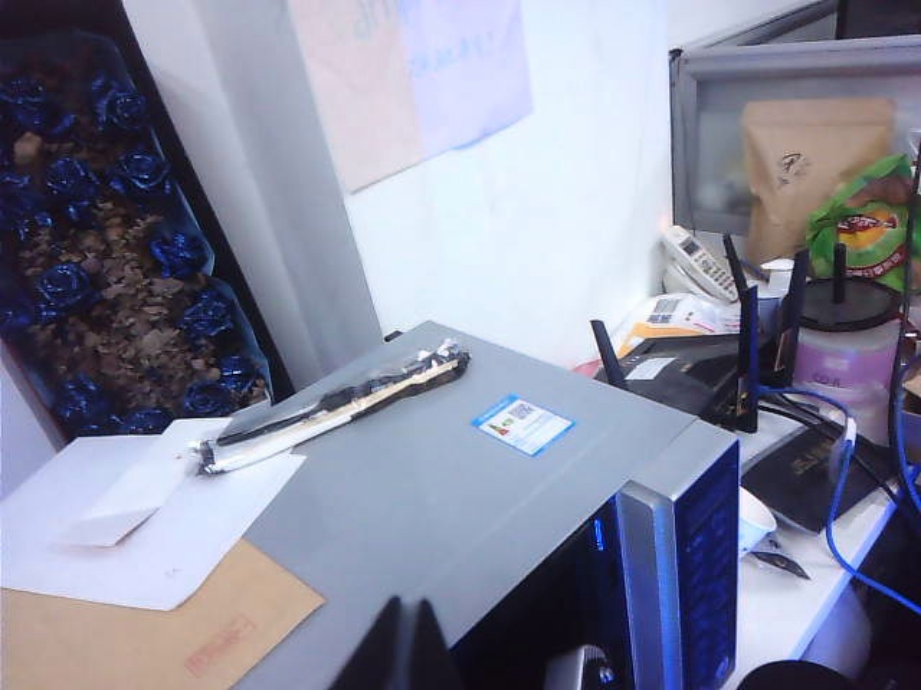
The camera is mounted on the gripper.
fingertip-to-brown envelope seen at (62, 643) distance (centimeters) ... 35.9
